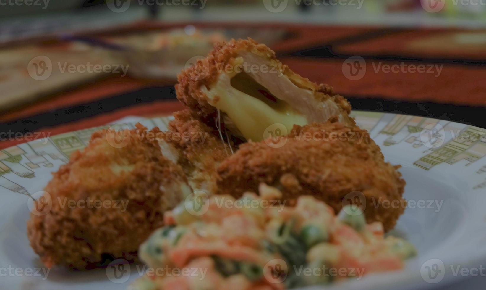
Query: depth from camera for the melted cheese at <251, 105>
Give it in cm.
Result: about 31.3 centimeters
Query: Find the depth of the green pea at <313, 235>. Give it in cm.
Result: about 22.7 centimeters
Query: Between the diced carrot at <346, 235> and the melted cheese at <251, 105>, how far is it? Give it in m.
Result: about 0.096 meters
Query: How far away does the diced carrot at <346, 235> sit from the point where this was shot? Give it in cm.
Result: about 23.4 centimeters
